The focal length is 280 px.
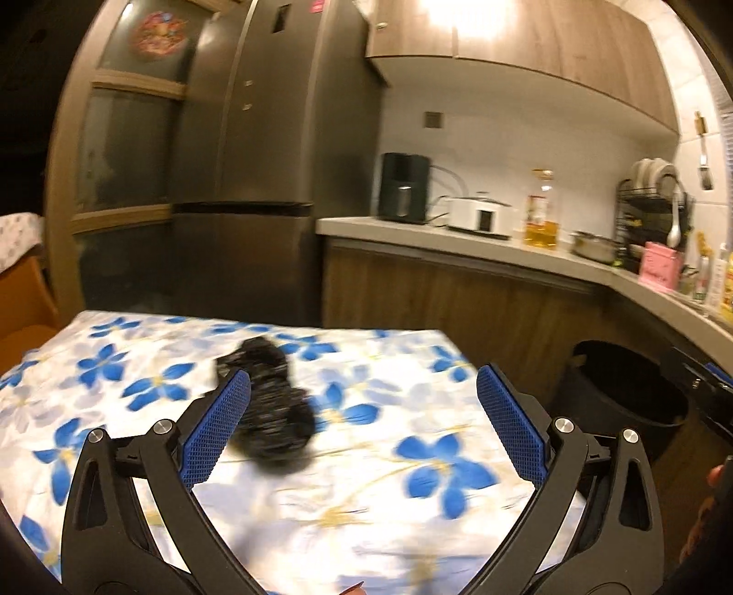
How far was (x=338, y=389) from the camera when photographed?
312mm

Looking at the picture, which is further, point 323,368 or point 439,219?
point 439,219

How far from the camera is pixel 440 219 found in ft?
3.957

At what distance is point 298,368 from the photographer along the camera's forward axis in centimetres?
34.0

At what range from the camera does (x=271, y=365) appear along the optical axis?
0.892 ft

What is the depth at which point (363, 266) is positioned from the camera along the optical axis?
0.895 m

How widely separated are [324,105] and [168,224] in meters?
0.879

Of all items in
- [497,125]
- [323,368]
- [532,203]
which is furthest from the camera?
[497,125]

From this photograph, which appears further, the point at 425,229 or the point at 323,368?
the point at 425,229

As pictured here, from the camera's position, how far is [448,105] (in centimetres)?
112.0

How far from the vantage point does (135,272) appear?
36.64 inches

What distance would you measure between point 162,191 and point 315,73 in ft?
2.933

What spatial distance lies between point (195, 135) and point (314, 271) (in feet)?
2.495

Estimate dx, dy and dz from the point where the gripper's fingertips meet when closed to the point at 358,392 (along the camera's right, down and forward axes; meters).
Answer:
(-0.007, 0.083, 0.182)

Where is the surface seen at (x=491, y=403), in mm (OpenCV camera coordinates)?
(48, 42, 92)

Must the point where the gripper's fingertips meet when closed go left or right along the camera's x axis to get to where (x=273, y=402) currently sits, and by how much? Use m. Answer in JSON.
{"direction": "left", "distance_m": 0.067}

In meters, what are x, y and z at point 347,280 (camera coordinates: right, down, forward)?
(-0.053, -0.038, 0.926)

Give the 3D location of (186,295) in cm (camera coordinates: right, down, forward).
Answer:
(-78.6, 1.7, 106.1)

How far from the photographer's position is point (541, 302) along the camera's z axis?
731 millimetres

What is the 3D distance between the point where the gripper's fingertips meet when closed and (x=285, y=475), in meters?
0.139

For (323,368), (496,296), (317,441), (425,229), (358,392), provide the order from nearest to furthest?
(317,441)
(358,392)
(323,368)
(496,296)
(425,229)

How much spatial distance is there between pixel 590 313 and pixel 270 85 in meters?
1.271

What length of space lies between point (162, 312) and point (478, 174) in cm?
167.6

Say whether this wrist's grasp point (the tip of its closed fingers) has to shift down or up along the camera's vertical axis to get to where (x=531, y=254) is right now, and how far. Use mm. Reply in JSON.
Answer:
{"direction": "up", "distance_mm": 141}

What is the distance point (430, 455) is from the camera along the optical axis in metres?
0.223

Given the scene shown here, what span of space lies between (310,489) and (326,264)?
805mm

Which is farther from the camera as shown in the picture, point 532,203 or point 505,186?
point 505,186
